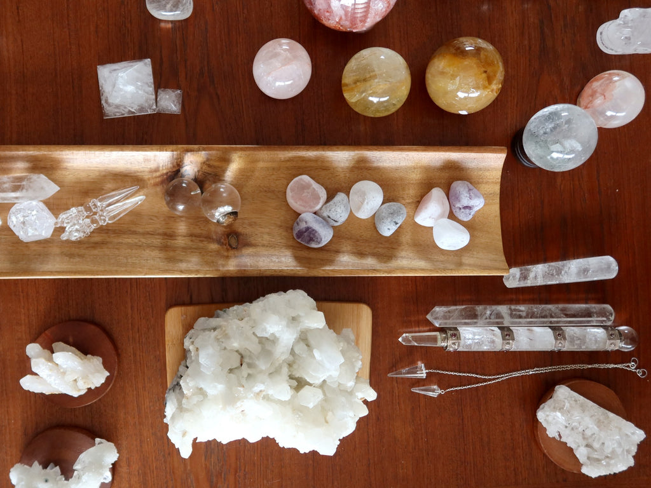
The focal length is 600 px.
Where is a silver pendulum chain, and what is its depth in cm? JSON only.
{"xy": [517, 373], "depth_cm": 52.7}
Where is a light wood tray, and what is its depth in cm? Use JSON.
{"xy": [328, 309], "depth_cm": 50.4}
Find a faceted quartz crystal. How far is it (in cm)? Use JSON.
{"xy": [563, 272], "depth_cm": 51.8}
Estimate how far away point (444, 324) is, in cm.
51.7
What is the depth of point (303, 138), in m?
0.509
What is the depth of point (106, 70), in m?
0.497
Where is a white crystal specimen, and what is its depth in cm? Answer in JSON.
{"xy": [268, 378], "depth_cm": 44.4}
